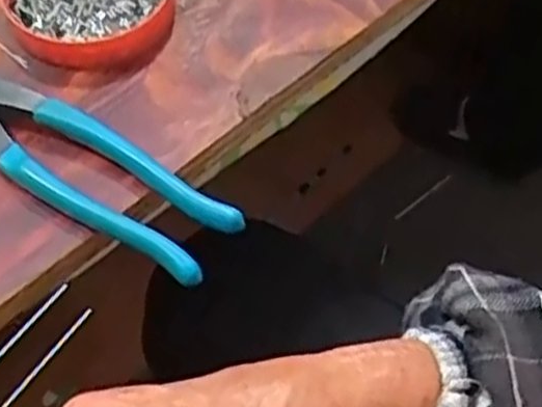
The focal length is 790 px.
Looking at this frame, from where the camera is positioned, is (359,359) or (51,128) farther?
(51,128)

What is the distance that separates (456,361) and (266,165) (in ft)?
3.657

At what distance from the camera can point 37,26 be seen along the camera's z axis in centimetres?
38.5

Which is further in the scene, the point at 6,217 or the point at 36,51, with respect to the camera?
the point at 36,51

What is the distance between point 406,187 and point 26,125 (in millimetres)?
1004

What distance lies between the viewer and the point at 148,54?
0.383 meters

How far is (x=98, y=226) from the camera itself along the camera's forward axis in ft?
1.073

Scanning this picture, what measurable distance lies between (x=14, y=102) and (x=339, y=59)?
15.2 cm

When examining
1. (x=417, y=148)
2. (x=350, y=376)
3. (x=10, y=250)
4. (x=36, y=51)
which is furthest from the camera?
(x=417, y=148)

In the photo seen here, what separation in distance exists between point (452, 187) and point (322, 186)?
23.6cm

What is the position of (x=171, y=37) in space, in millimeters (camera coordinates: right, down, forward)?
(-48, -81, 391)

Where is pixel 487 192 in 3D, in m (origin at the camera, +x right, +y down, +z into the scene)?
(0.338, -0.017, 1.227)

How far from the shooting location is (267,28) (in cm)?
39.8

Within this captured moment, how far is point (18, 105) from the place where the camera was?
13.77 inches

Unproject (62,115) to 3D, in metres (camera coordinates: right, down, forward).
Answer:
(-0.090, -0.038, 0.348)

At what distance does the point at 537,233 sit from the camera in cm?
122.4

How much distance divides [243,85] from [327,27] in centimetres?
5.6

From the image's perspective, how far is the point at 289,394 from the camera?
0.759 feet

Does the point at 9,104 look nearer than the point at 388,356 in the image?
No

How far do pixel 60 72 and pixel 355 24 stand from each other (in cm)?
14.4

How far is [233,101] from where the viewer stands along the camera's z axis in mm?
368

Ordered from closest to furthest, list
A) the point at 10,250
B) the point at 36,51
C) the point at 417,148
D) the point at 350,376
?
the point at 350,376 < the point at 10,250 < the point at 36,51 < the point at 417,148

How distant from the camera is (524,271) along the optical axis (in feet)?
4.194
